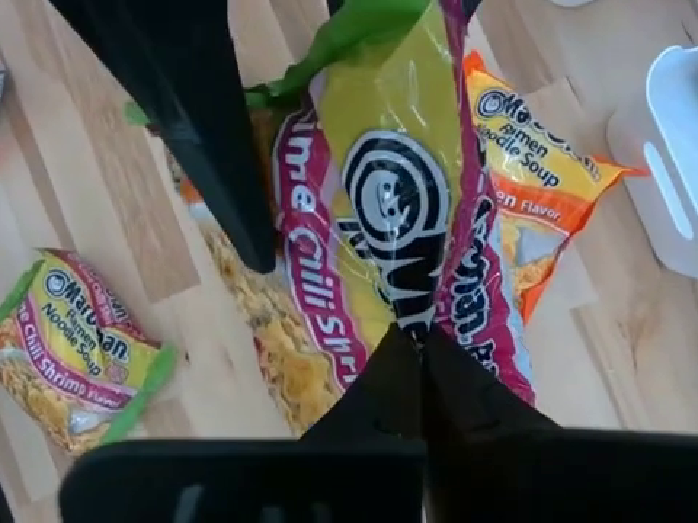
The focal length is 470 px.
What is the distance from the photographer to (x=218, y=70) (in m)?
0.09

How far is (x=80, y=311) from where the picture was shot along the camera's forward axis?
1.129 feet

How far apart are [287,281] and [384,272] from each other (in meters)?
0.04

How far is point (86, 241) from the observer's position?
0.38 meters

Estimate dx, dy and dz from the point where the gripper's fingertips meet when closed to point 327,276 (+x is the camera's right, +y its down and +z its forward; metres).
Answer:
(-0.018, -0.016, 0.005)

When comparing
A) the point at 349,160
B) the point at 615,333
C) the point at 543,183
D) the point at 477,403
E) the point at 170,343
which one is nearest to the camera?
the point at 477,403

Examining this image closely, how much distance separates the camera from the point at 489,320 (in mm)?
120

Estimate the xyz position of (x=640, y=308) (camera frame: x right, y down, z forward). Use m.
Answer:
(0.199, 0.032, 0.313)

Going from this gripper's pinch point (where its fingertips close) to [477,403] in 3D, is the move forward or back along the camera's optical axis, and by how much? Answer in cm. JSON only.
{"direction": "back", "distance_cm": 4.1}

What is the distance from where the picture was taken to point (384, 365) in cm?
8.2

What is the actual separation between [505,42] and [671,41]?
0.11 m

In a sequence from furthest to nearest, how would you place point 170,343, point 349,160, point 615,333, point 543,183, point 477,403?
point 170,343 → point 615,333 → point 543,183 → point 349,160 → point 477,403

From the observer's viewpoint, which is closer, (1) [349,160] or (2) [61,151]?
(1) [349,160]

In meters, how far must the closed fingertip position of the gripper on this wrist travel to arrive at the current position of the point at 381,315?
0.009

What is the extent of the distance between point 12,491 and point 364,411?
46.1cm

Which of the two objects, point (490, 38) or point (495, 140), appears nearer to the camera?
point (495, 140)

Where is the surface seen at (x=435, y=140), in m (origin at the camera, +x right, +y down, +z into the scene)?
(0.017, -0.023, 0.090)

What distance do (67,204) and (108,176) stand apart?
4.2cm

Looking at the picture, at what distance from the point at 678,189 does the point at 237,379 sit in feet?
1.03

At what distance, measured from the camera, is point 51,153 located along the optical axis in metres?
0.39

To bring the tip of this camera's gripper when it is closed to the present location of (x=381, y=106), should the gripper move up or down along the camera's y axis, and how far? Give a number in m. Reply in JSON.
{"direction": "up", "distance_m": 0.048}

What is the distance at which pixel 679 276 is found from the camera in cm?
30.8

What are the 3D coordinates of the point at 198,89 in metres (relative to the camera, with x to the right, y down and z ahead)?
(-0.028, -0.032, 0.088)

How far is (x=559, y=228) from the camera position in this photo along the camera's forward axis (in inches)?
10.93

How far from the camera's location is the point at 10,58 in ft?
1.28

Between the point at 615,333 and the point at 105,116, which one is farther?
the point at 105,116

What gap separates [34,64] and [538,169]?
0.40 metres
